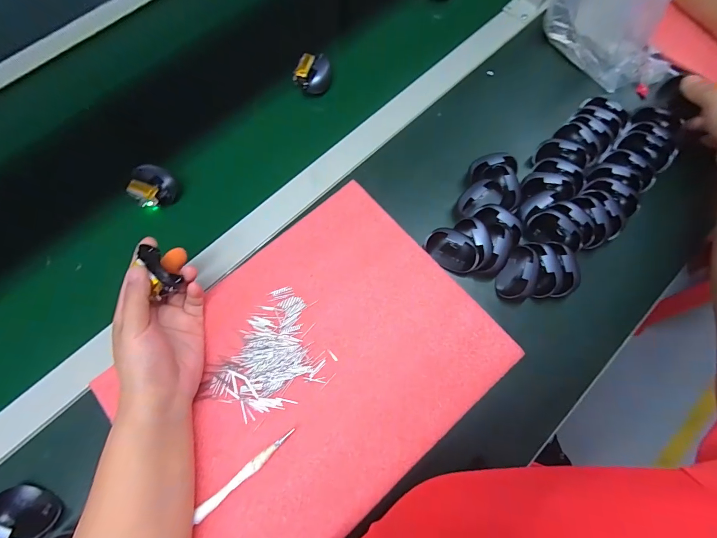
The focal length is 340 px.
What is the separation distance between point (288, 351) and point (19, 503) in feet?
0.87

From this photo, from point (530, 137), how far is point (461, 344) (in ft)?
0.93

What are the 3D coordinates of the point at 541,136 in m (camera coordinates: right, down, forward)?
(0.232, -0.168, 0.432)

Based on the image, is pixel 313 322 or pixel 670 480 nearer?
pixel 670 480

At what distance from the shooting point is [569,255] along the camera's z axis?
352mm

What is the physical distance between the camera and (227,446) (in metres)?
0.32

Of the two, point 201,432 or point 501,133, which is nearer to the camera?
point 201,432

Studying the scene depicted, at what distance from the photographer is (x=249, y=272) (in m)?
0.37

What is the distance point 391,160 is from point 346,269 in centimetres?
15.8

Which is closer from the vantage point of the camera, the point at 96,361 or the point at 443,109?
the point at 96,361

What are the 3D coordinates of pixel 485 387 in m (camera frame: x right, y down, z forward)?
(0.124, 0.115, 0.332)

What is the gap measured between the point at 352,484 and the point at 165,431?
6.61 inches

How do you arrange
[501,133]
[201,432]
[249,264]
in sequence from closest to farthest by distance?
1. [201,432]
2. [249,264]
3. [501,133]

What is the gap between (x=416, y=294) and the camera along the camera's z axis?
1.187 ft

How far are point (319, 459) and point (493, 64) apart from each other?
0.53 meters

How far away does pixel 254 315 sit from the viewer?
0.36m

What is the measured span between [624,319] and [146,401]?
1.522 feet

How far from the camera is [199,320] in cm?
35.2

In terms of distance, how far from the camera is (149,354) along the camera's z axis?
11.07 inches

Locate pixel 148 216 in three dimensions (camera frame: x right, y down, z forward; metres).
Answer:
(-0.264, -0.066, 0.428)

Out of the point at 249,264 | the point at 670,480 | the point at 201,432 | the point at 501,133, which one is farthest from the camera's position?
the point at 501,133

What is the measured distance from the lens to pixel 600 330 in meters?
0.36

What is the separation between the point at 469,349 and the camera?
13.50 inches
